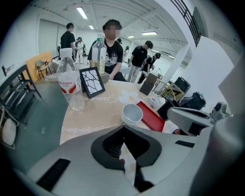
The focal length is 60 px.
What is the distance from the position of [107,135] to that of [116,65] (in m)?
0.872

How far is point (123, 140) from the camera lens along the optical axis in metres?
0.097

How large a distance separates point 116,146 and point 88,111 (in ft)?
0.652

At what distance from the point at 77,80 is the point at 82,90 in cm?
17.0

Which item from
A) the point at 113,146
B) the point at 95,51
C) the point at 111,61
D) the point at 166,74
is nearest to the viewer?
the point at 113,146

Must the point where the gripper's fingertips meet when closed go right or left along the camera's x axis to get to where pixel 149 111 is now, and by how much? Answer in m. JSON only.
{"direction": "right", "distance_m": 0.149}

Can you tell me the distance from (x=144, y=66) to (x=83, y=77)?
8.013 ft

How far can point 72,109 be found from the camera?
0.200 m

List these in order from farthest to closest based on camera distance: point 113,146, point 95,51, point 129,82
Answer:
1. point 129,82
2. point 95,51
3. point 113,146

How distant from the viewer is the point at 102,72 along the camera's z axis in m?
0.344

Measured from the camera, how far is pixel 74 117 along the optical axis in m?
0.180

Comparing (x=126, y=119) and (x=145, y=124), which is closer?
(x=126, y=119)

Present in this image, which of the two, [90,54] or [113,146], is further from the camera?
[90,54]

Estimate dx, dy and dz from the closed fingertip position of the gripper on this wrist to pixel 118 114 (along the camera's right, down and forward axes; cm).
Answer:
(-2.6, 2.2, 15.0)

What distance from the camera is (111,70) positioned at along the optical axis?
77.6 centimetres

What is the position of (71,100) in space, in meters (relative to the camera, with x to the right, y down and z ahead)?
(-0.170, 0.011, 0.154)

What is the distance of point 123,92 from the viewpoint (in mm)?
388

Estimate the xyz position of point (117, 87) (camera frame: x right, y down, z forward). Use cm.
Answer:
(-3.7, -7.0, 40.8)

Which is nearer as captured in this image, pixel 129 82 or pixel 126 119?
pixel 126 119

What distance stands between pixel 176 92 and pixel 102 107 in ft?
6.800

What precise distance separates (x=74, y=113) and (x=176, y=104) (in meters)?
0.551

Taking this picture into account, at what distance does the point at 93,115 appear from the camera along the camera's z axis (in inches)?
8.57

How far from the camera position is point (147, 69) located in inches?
82.00

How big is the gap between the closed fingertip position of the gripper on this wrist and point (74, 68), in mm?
188

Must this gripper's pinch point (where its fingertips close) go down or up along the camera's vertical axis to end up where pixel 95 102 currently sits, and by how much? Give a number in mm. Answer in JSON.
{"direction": "up", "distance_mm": 29}

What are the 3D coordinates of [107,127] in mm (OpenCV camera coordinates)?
(-57, 113, 202)

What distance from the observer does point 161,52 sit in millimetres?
3778
